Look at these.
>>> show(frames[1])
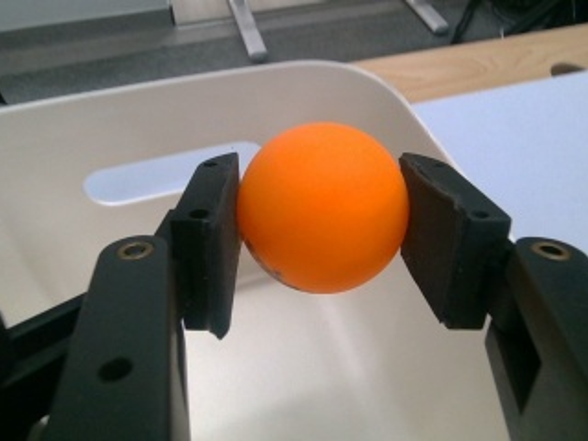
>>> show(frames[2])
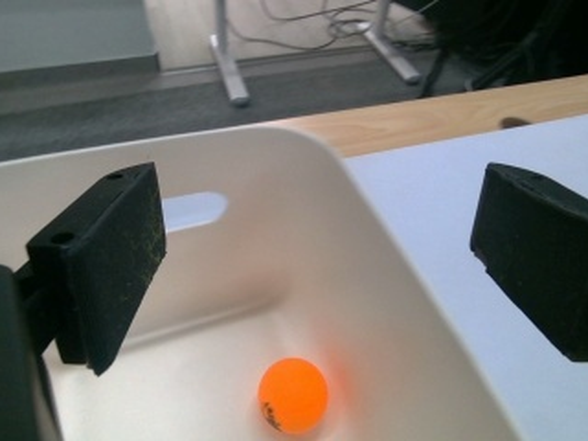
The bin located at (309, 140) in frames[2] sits 183 mm from the camera.
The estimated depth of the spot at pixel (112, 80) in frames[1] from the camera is 1392 mm.
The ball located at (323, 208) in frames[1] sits 95 mm from the camera.
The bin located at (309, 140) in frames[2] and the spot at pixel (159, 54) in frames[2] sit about 1680 mm from each other.
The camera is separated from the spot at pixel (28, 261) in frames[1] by 182 mm.
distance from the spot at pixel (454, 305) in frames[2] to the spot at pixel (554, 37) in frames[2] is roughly 1524 mm
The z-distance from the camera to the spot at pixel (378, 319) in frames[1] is 225 mm.
